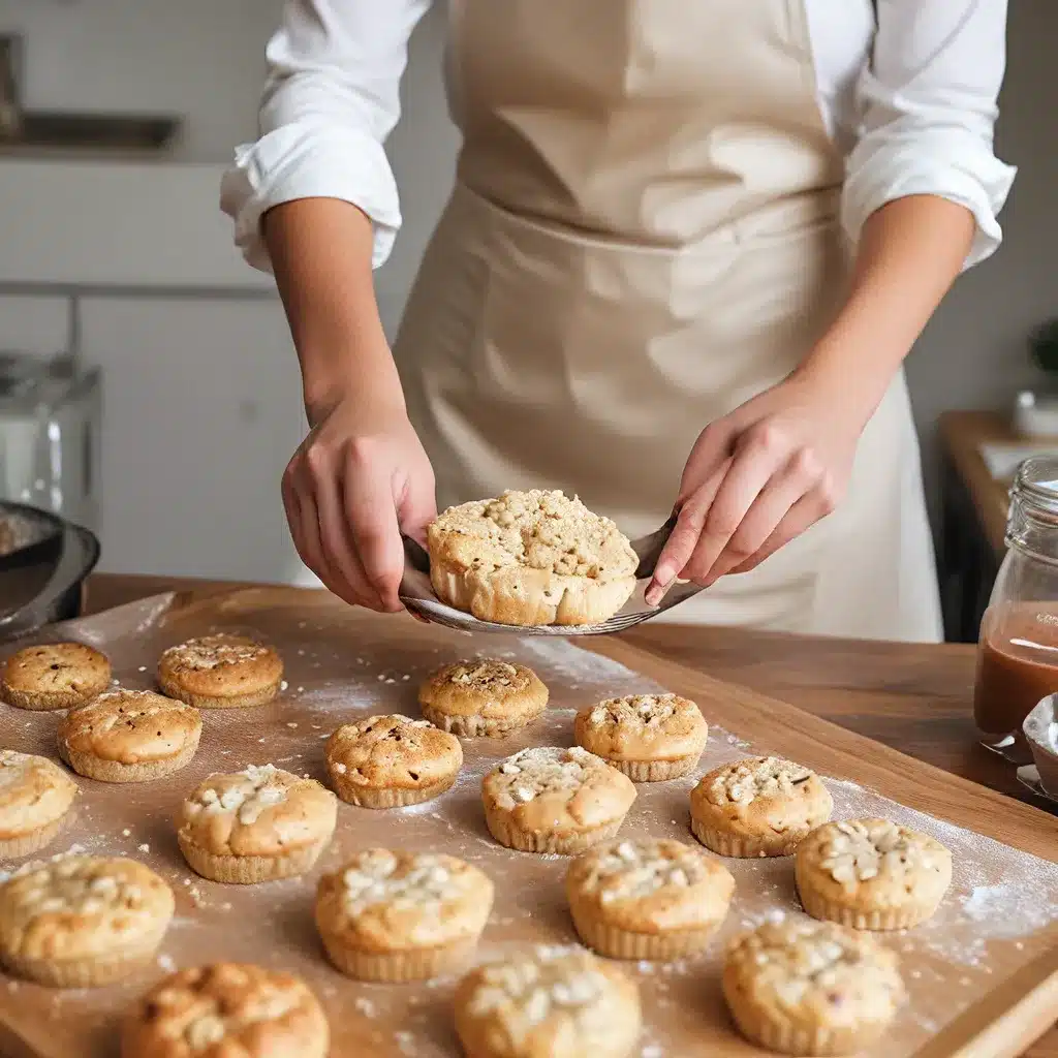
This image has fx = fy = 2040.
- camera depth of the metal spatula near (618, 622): 52 inches
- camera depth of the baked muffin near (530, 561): 54 inches
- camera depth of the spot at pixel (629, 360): 66 inches
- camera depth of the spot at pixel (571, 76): 64 inches
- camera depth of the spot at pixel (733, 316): 66 inches
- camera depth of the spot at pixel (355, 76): 63 inches
